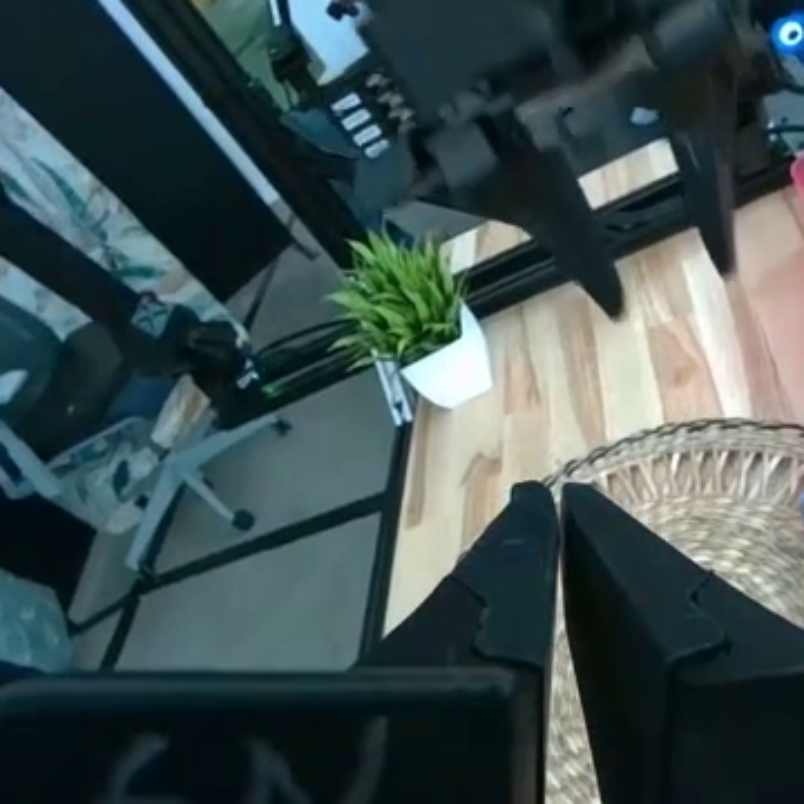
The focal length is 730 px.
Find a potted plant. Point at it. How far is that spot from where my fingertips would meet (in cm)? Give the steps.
Where the fingertips would meet: pixel (570, 520), depth ≈ 10.9 cm
Potted plant: pixel (403, 293), depth ≈ 58.7 cm
Forward = object depth - fingertip depth = 58.7 - 10.9 = 47.8 cm
Right of the fingertips ≈ -8.8 cm
Down from the fingertips ≈ -10.1 cm
Distance = sqrt(forward^2 + right^2 + down^2) = sqrt(47.8^2 + (-8.8)^2 + (-10.1)^2) = 49.6 cm
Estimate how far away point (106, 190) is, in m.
2.851
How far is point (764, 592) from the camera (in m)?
0.398
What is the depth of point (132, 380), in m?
1.938
